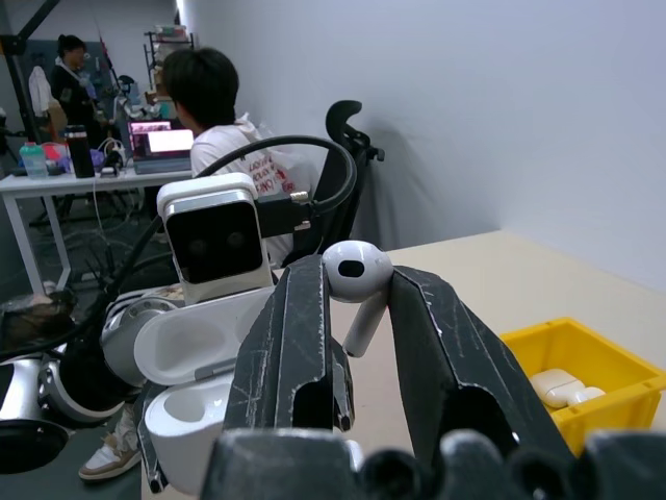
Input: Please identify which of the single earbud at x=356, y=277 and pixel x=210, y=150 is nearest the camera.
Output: The single earbud at x=356, y=277 is closer.
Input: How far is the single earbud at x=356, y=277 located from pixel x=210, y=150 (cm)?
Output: About 115.9 cm.
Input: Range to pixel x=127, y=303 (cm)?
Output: Somewhere near 29.3 cm.
